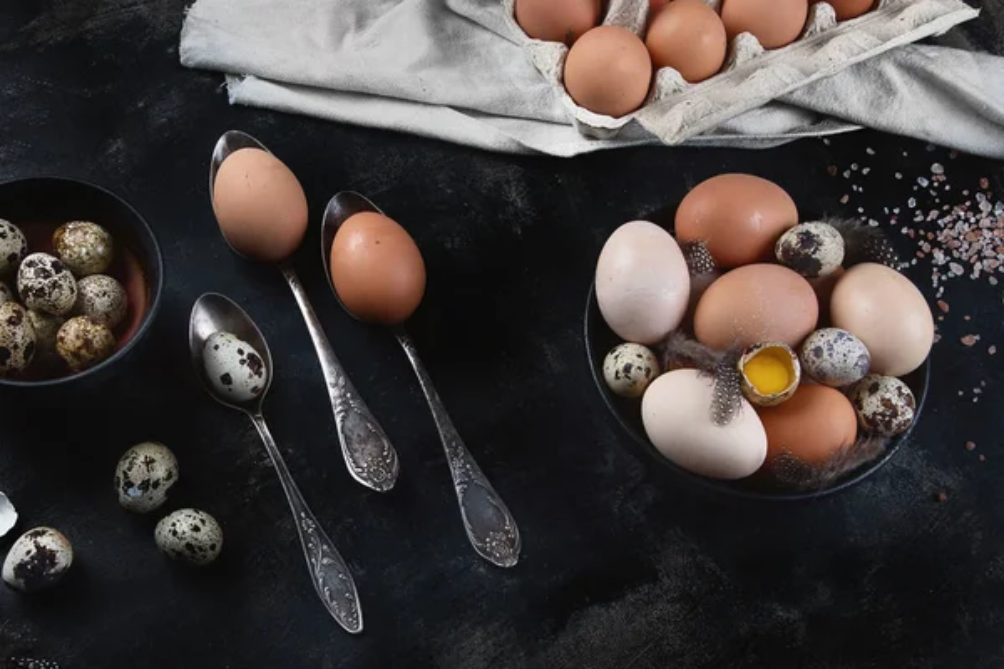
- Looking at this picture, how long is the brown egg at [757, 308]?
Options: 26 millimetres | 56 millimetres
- 56 millimetres
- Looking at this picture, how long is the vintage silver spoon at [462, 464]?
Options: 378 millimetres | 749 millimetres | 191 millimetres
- 191 millimetres
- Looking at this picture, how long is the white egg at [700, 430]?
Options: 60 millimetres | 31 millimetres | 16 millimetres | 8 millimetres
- 60 millimetres
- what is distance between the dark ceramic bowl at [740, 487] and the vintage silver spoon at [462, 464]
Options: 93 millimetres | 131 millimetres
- 131 millimetres
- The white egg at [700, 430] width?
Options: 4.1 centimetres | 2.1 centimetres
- 4.1 centimetres
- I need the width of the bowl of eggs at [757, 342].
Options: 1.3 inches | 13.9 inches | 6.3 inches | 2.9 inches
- 6.3 inches
